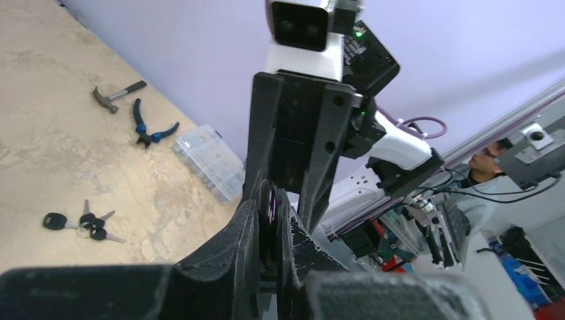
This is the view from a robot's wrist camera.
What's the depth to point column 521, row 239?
Approximately 261.3 centimetres.
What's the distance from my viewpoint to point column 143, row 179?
Approximately 58.6 centimetres.
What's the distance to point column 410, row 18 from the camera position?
Approximately 63.7 centimetres.
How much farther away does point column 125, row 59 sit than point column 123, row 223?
Approximately 31.1 centimetres.
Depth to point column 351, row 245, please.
Approximately 99.8 centimetres.
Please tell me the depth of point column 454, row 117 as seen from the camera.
Approximately 72.5 centimetres.
